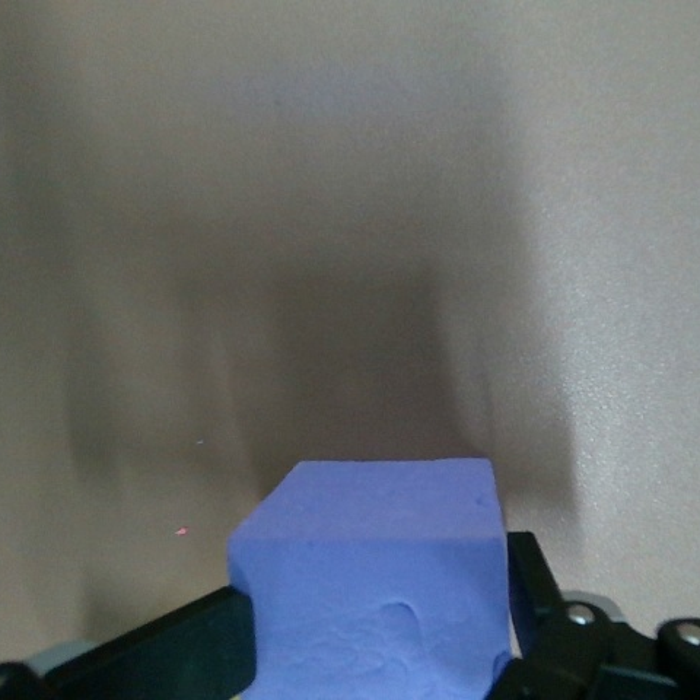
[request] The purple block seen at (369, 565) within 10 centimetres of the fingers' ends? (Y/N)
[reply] Y
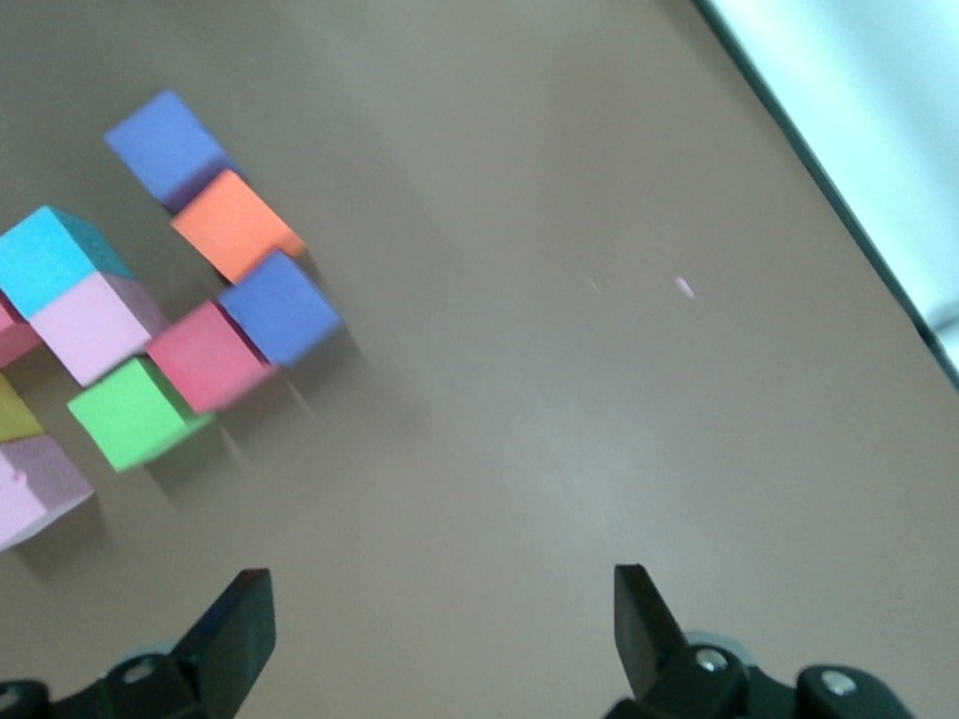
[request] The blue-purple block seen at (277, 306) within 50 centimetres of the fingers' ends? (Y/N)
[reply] Y
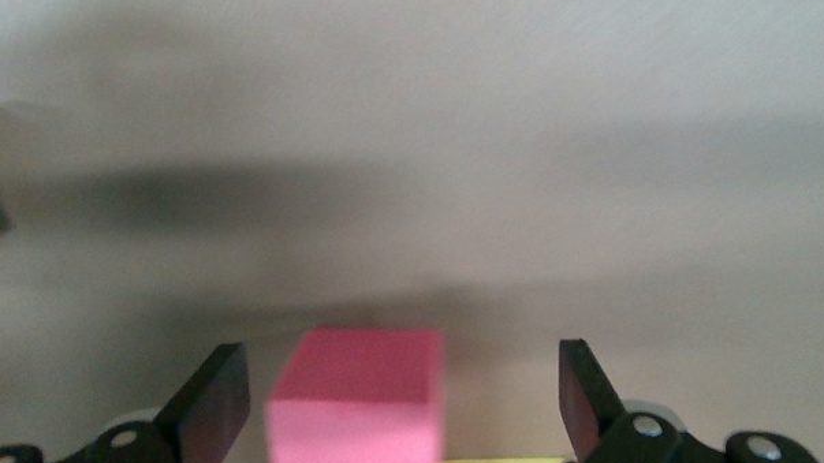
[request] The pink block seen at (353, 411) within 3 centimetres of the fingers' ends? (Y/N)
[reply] N
